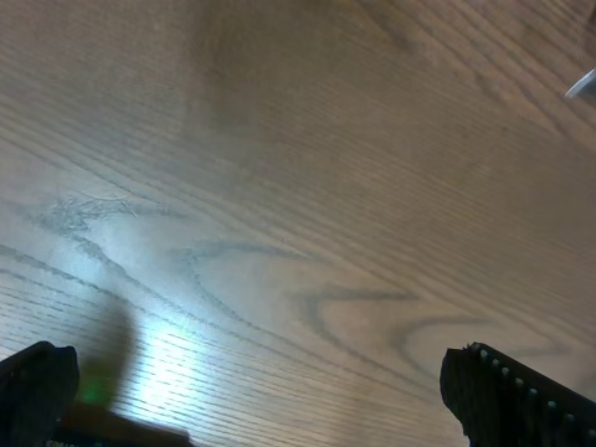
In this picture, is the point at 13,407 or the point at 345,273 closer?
the point at 13,407

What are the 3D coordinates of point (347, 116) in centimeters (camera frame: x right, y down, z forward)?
(3.8, -8.4, 32.1)

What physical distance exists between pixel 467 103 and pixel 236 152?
197 mm

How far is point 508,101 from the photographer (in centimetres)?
35.6

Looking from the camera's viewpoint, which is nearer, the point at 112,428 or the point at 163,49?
the point at 163,49

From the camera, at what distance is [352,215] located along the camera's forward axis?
1.121ft

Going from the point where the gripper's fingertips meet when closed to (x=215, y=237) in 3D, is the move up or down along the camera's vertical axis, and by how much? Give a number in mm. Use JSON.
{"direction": "up", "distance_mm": 23}

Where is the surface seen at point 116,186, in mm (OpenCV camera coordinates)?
(-134, -27, 286)

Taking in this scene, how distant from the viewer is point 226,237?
0.317 m

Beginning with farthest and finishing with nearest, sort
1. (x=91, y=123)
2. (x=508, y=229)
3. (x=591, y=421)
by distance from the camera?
(x=508, y=229) > (x=91, y=123) > (x=591, y=421)

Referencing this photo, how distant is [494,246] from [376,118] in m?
0.168

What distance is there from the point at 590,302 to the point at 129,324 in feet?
1.469

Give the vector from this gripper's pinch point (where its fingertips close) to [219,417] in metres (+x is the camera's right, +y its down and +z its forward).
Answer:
(-0.061, 0.139, 0.258)

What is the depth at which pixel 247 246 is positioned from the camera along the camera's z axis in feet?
1.061

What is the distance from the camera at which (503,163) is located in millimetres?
369

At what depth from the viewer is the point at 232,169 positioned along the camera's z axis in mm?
307

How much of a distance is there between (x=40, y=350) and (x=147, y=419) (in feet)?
0.974

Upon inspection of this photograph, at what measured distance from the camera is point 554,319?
0.427m

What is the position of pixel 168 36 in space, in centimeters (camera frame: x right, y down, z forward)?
(-9.1, -13.1, 27.4)

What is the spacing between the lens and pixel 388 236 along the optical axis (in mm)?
355

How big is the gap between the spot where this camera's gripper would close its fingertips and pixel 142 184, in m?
0.232

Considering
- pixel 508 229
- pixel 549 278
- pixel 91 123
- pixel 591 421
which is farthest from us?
pixel 549 278

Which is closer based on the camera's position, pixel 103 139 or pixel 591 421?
pixel 591 421

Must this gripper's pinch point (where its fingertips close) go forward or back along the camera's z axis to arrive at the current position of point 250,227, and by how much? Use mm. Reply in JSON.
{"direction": "forward", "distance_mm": 226}

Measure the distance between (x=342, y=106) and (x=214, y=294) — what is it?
18.2 centimetres

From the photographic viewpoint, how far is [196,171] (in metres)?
0.299

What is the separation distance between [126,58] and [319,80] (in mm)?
141
